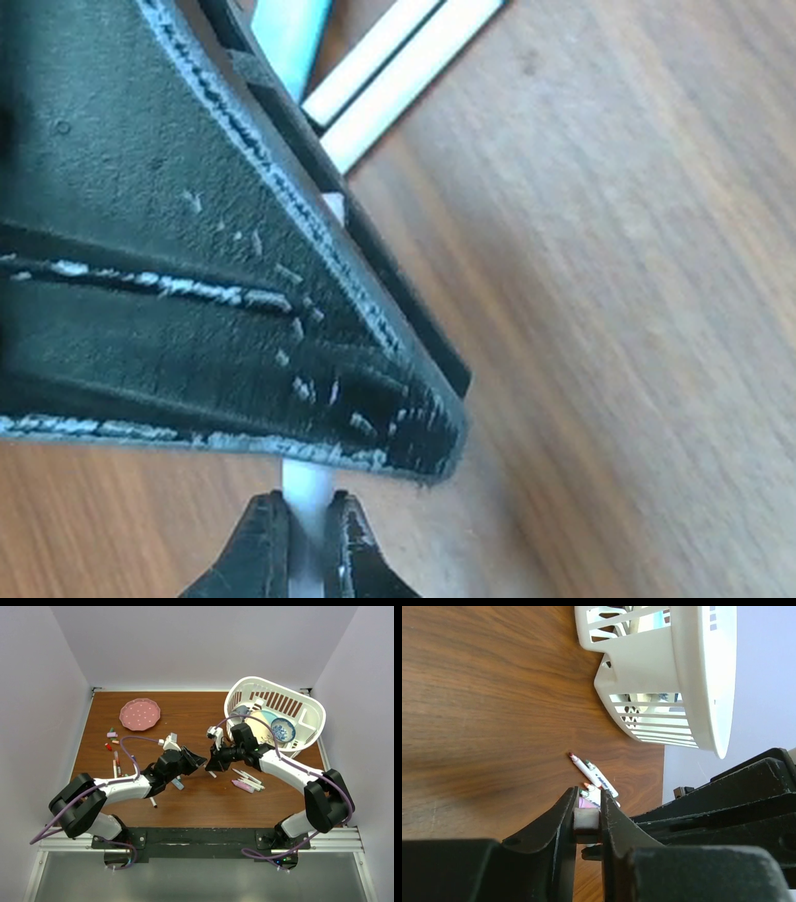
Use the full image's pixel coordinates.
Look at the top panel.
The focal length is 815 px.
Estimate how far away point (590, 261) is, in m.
0.238
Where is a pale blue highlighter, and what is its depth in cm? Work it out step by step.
Position in the image: (295, 2)
Edges: (254, 3), (325, 25)
Apparent size = sqrt((325 - 254)**2 + (25 - 3)**2) = 74 px
True size ~ 2.5 cm
Distance from the camera = focal length * true size / apparent size = 815 * 2.5 / 74 = 27.5 cm
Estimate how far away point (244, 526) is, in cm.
12.8
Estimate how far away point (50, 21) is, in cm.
9.7
